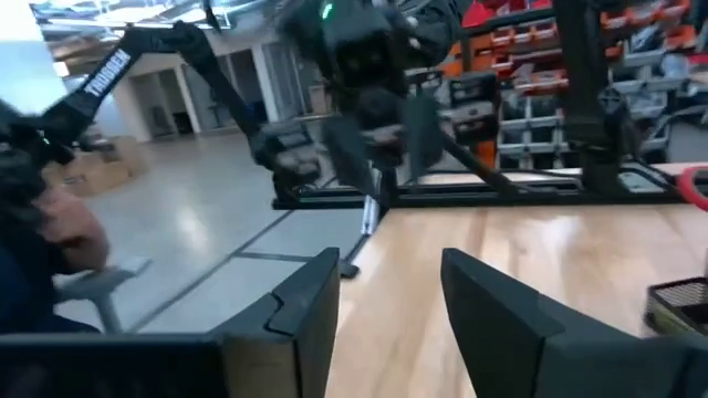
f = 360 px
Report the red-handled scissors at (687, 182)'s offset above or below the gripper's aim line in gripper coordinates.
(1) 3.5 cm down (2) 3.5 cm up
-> (1)
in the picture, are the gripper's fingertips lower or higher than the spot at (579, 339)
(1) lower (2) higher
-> (2)
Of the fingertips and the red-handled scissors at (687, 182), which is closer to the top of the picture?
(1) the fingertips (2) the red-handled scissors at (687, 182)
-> (2)
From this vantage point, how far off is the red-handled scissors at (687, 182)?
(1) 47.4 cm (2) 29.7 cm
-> (2)
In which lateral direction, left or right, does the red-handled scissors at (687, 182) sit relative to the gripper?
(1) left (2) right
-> (2)
